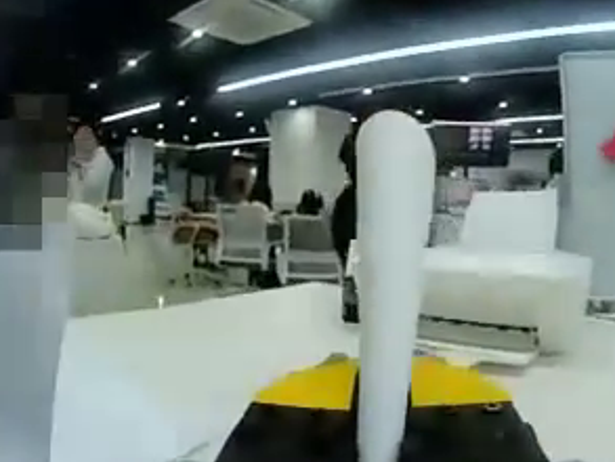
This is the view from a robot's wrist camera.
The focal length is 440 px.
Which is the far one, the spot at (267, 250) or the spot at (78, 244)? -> The spot at (267, 250)
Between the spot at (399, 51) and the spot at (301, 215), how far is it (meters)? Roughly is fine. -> 2.2 m
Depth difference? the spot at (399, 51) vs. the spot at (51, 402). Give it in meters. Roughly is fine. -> 3.9 m
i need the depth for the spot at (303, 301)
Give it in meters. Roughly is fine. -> 1.1 m
